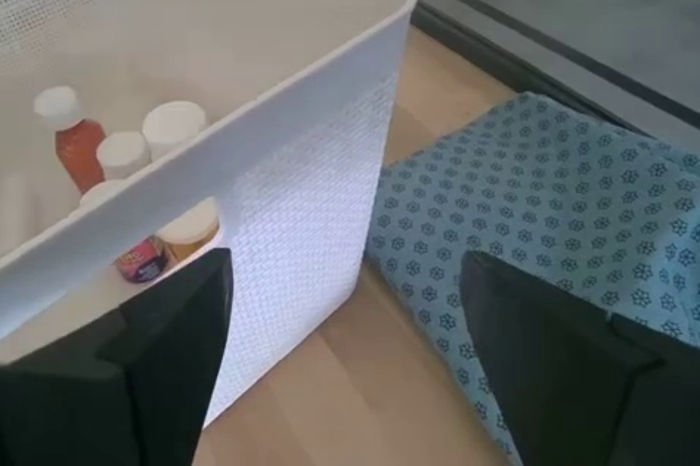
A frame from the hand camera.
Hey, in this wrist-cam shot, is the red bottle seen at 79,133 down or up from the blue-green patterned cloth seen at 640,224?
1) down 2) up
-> 2
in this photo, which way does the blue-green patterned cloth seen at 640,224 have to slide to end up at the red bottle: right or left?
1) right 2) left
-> 2
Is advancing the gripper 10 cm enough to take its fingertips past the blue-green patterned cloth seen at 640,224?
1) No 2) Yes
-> 1
